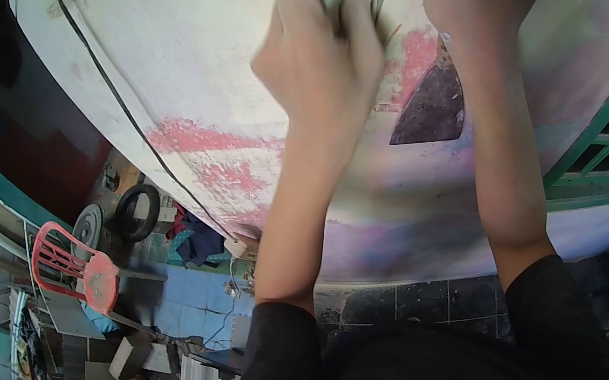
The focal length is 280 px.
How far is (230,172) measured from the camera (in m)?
0.428

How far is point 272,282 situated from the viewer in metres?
0.312

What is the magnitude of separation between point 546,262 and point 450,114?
0.674 ft

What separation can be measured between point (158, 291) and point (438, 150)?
195.8 cm

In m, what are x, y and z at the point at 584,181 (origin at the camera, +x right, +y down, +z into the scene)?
(0.676, -0.007, 0.412)

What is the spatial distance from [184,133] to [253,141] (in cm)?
10.0

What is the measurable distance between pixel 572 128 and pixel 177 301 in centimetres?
202.3

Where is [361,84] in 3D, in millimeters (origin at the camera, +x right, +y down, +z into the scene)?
(36, -69, 167)

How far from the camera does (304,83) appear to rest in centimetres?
15.8

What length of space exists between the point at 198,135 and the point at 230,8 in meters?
0.202

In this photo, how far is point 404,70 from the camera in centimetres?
22.4

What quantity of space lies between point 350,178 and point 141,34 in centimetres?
33.4

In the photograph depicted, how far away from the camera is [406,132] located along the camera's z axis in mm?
278

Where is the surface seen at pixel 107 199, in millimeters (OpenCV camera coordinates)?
(-1896, 120, 2135)

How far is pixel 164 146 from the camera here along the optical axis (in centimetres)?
37.8

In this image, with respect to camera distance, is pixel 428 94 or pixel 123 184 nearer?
pixel 428 94

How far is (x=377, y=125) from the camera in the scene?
0.975 ft

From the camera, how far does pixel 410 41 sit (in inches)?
7.64

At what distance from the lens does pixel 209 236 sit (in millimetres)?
1247
